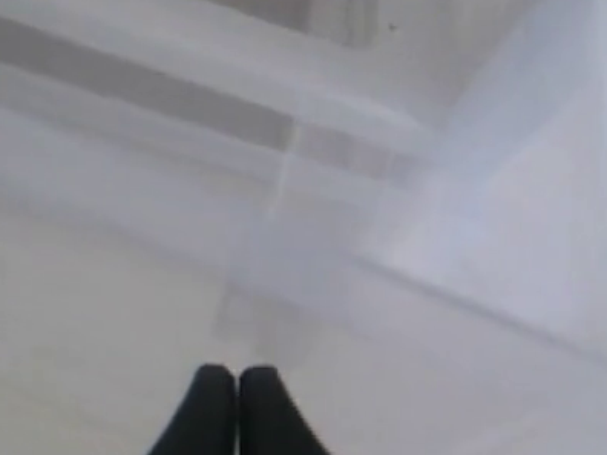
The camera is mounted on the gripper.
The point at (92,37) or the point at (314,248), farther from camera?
point at (314,248)
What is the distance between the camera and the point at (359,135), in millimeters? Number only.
206
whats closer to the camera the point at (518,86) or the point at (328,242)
point at (518,86)
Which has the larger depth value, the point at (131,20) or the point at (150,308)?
point at (150,308)
